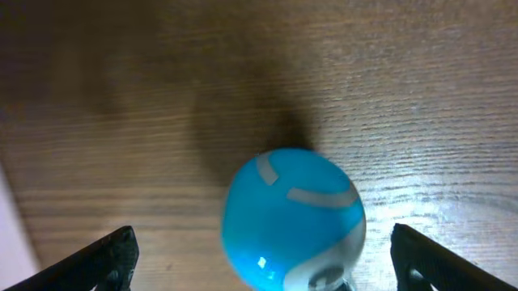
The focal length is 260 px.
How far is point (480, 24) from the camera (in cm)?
11.7
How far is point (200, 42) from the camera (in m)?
0.12
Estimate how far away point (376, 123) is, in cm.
13.2
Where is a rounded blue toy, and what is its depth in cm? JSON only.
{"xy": [294, 221], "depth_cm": 8.6}
